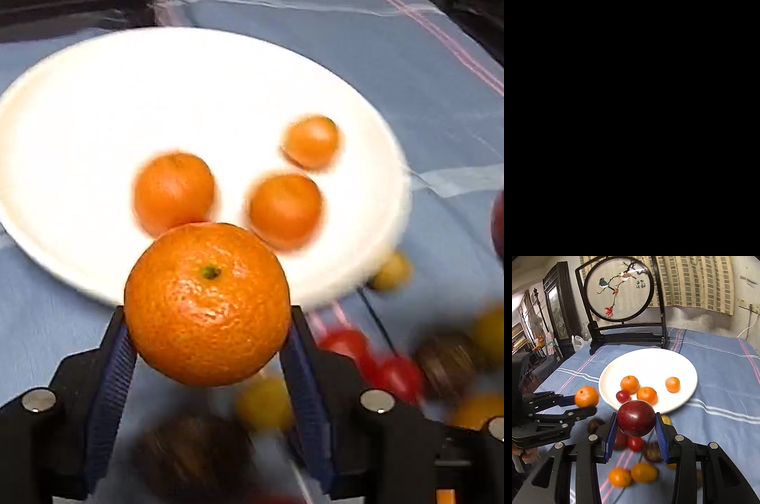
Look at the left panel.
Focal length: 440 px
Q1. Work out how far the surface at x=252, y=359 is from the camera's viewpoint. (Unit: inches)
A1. 4.0

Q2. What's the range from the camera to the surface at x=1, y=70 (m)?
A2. 0.305

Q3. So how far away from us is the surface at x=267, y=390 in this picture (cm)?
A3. 17.4

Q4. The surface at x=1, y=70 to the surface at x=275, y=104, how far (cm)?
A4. 23.7

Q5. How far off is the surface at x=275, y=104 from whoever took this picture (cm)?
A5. 31.6

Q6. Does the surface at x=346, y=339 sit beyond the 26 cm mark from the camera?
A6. No

